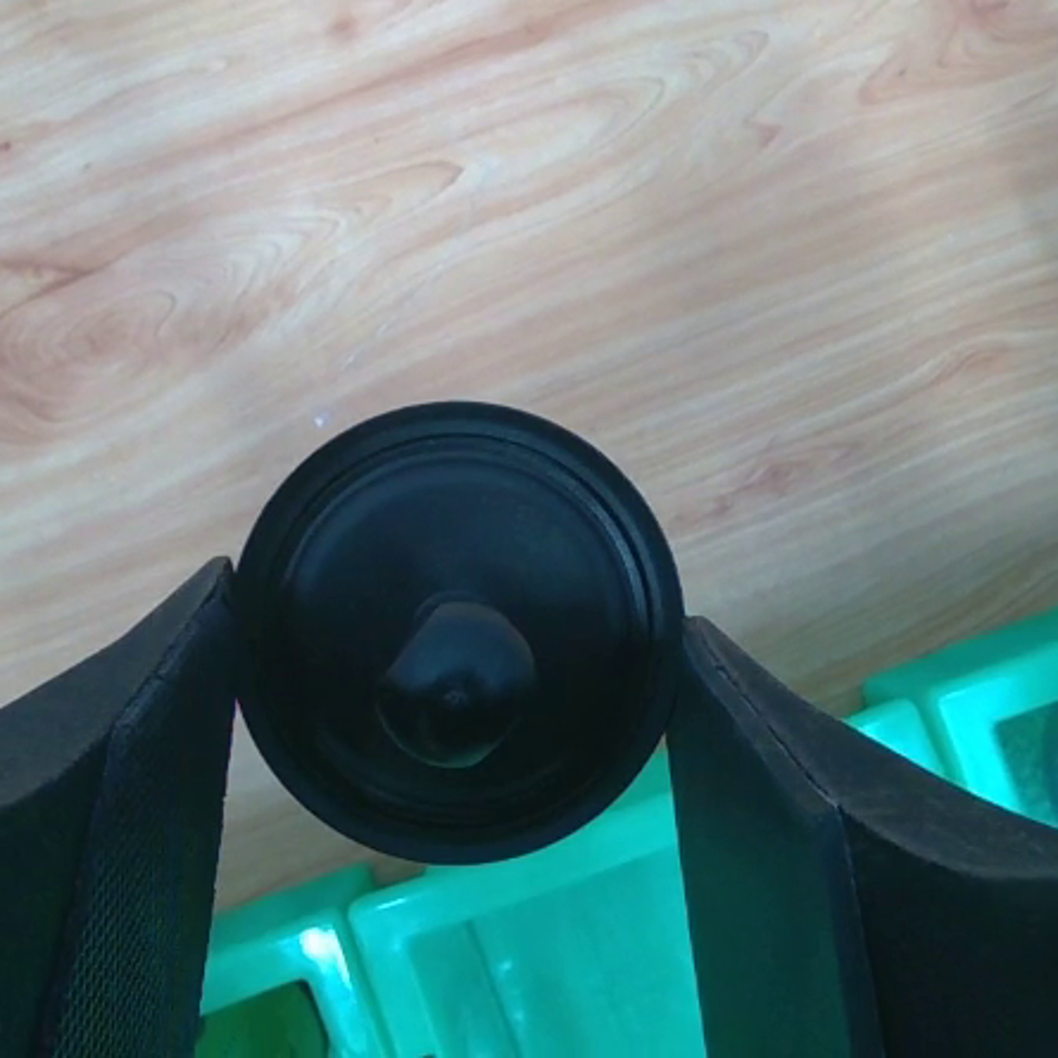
I'm about to grab the black knob lid at (474, 726). How wide is it?
Answer: 5.6 cm
Need depth of the black knob lid at (474, 726) from the camera.
Answer: 11.5 cm
